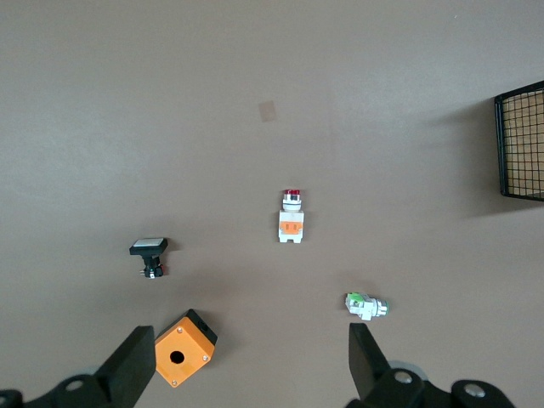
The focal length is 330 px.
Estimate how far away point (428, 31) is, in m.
0.488
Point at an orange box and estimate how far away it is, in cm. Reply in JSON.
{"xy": [185, 346], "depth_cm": 49.6}
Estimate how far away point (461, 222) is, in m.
0.531
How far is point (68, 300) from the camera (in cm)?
55.2
